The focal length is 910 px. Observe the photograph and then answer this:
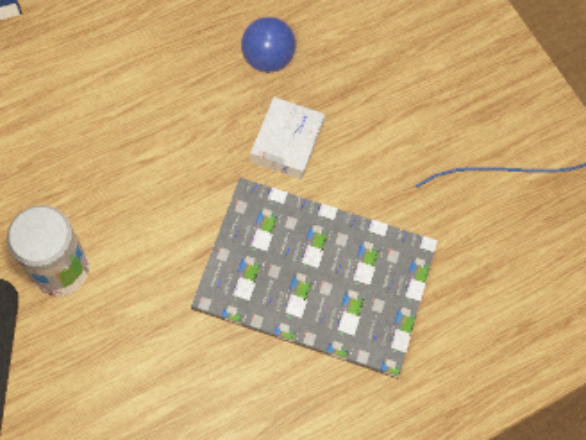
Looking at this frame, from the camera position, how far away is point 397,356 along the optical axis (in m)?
1.003

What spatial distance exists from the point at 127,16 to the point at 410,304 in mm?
511

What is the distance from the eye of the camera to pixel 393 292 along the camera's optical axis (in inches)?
40.48

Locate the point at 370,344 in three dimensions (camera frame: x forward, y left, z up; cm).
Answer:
(100.6, -8.6, -13.7)

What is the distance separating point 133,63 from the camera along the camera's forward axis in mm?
1130

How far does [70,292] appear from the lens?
101.6 centimetres

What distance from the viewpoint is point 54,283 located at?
3.188ft

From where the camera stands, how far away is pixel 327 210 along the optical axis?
3.475 ft

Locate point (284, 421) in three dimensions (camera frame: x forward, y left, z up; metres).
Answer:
(0.986, 0.009, -0.217)

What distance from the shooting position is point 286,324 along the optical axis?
39.73 inches

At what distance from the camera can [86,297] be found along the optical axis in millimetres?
1023

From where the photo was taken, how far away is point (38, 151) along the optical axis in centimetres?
108.3

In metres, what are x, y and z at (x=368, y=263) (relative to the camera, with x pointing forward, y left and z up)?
(1.039, -0.087, -0.050)
